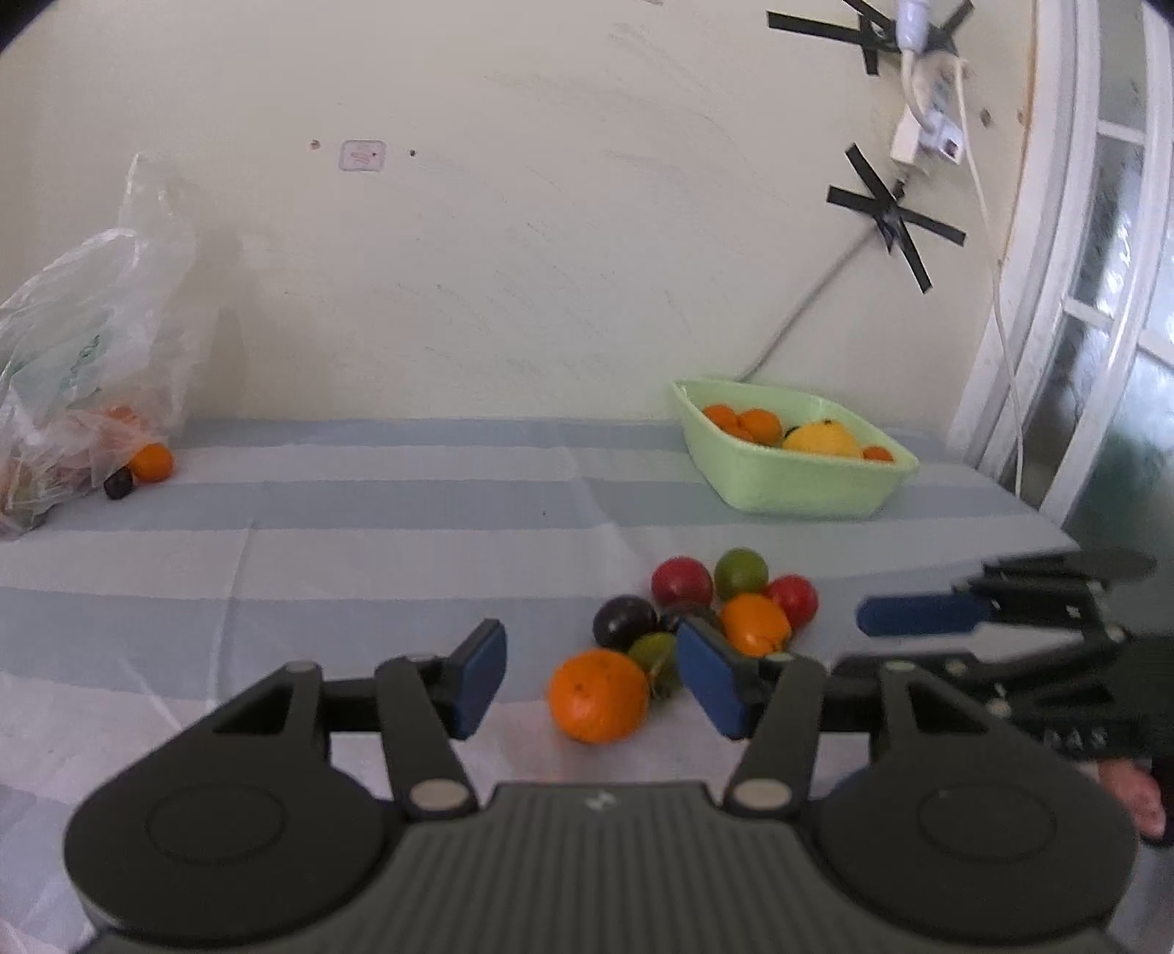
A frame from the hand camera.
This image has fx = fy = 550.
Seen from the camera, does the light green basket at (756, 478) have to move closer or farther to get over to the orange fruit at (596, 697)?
closer
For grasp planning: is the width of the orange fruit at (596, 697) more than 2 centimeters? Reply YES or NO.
YES.
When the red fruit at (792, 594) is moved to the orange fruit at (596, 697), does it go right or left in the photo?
left
